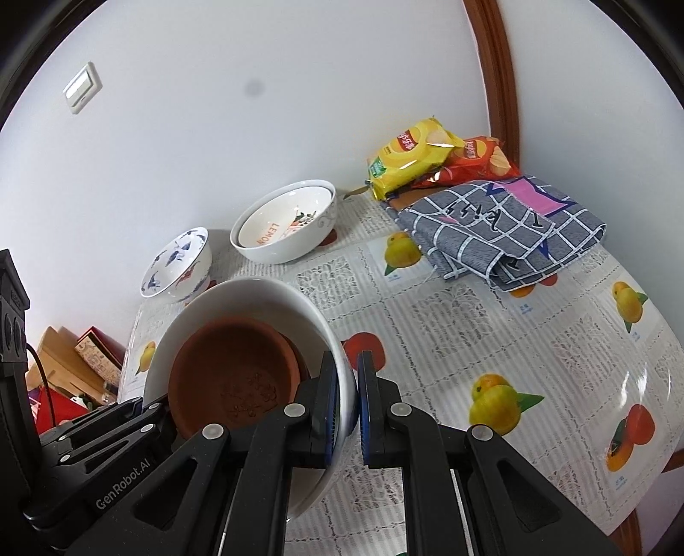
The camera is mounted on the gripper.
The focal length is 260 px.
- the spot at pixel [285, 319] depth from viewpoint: 13.2 cm
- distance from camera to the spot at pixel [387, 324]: 29.9 cm
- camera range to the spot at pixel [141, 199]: 40.2 cm
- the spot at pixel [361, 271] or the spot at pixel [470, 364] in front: the spot at pixel [470, 364]
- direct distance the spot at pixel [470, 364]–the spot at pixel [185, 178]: 56.2 cm
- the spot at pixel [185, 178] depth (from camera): 41.5 cm
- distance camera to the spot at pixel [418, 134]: 38.5 cm
